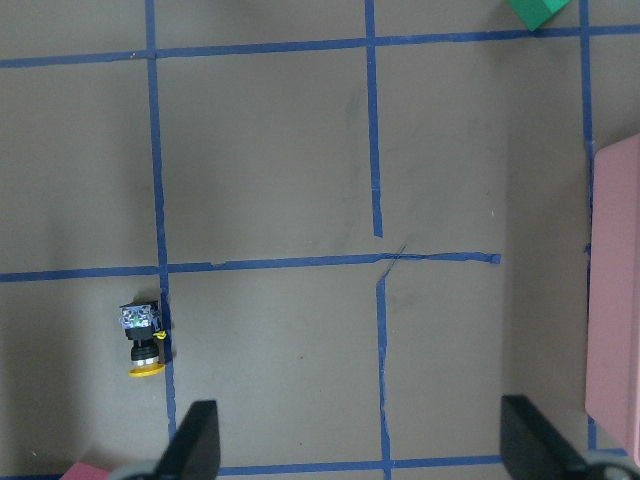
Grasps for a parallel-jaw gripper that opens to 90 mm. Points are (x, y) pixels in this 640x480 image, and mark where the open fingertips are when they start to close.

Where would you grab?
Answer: [[125, 339], [176, 330]]

